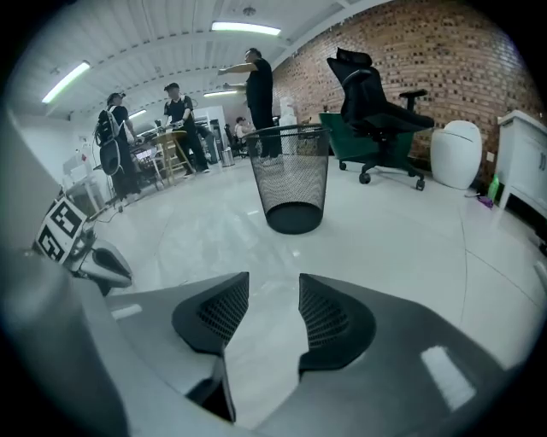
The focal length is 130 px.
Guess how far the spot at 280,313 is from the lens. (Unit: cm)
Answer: Estimated at 18.6 cm.
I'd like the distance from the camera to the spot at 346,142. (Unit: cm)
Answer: Roughly 128.7 cm.
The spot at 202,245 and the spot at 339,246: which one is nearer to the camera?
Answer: The spot at 339,246 is closest.
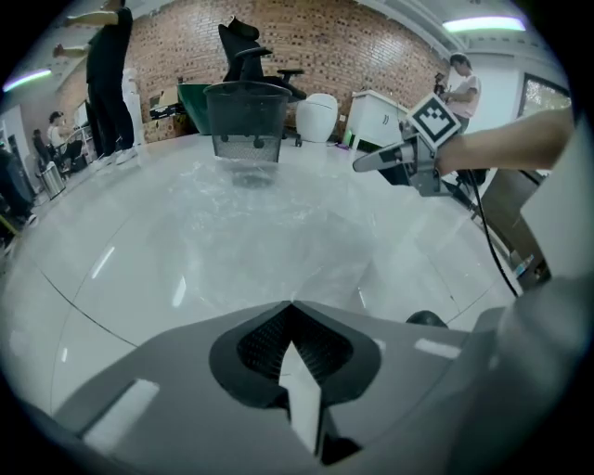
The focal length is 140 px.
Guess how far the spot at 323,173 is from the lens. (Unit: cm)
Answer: Estimated at 59.3 cm.
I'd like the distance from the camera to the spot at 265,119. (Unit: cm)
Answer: Roughly 28.6 cm.
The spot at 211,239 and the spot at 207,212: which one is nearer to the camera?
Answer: The spot at 211,239 is closest.
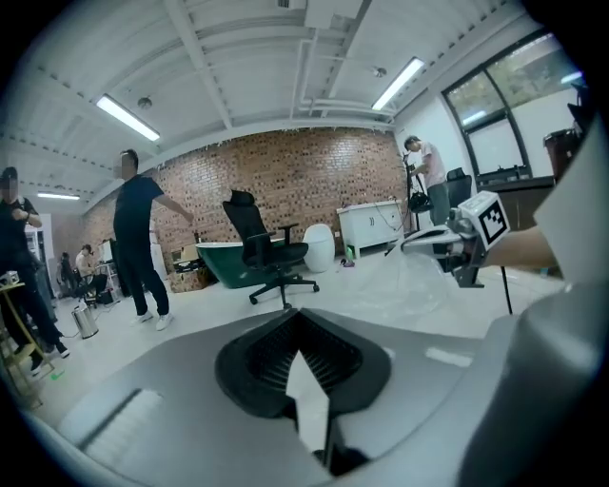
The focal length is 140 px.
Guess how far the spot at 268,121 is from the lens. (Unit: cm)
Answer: Estimated at 220.4 cm.
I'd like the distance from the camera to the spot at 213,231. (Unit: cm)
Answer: Roughly 222.6 cm.
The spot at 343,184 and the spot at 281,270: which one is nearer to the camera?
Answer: The spot at 281,270 is closest.
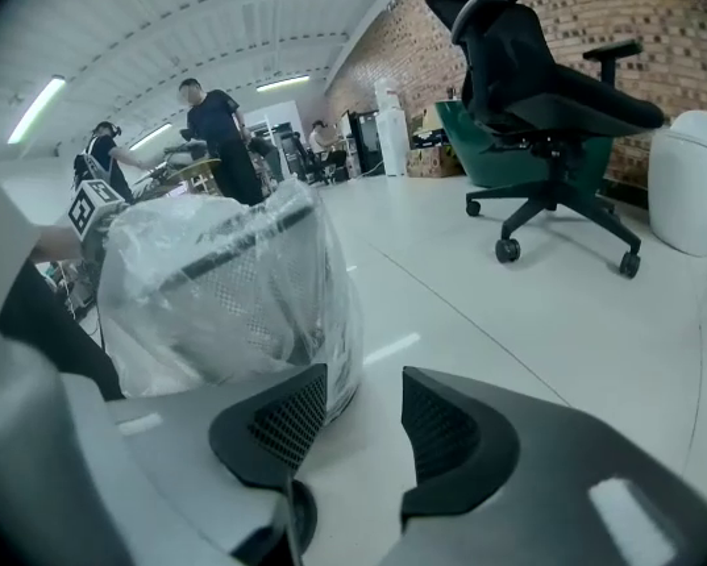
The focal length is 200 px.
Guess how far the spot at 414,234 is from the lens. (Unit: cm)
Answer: Estimated at 71.5 cm.
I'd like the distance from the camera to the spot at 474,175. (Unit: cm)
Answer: Roughly 114.7 cm.
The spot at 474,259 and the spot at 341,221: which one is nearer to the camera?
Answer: The spot at 474,259 is closest.
